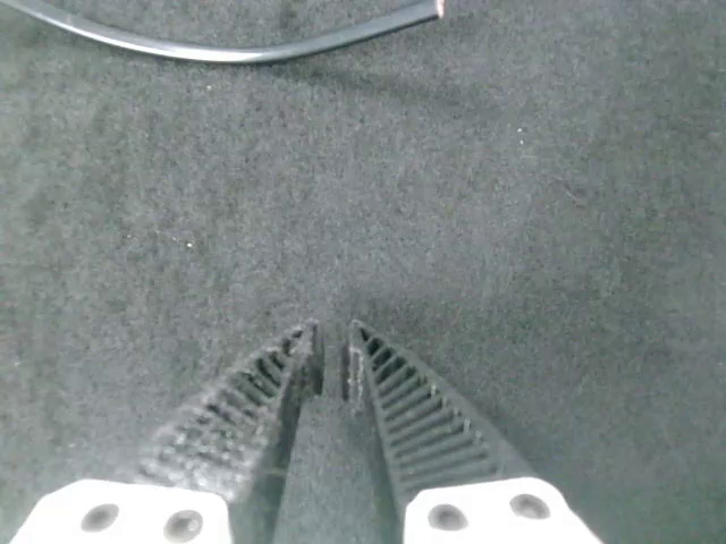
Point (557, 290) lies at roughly 14.2 cm from the camera.
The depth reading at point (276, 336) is 14.1 cm.
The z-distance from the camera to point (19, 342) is 14.2 cm.
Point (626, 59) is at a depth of 14.6 cm.
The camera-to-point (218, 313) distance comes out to 14.2 cm.
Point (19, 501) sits 13.8 cm from the camera.
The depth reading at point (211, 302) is 14.3 cm.
